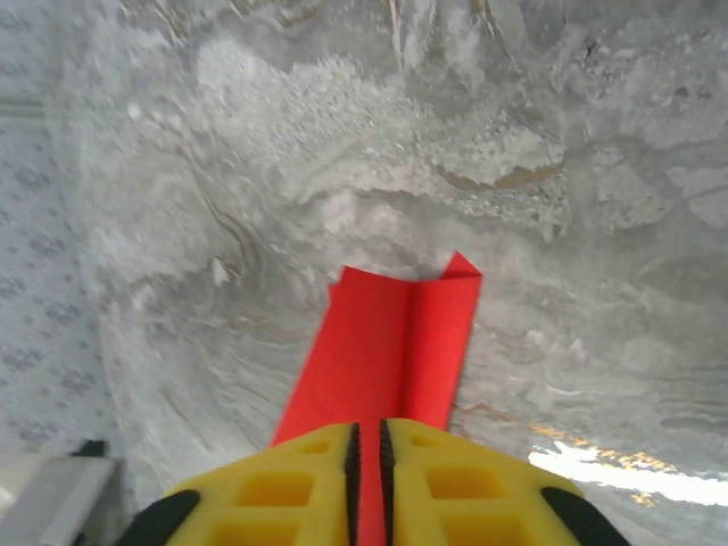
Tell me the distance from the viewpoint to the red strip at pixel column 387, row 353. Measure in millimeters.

147 millimeters

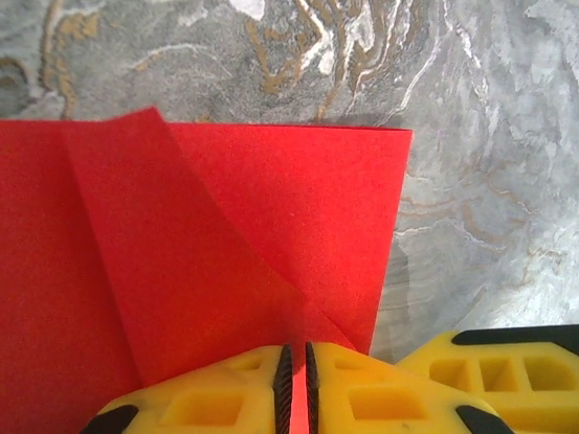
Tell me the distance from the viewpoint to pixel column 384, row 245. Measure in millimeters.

104 millimeters

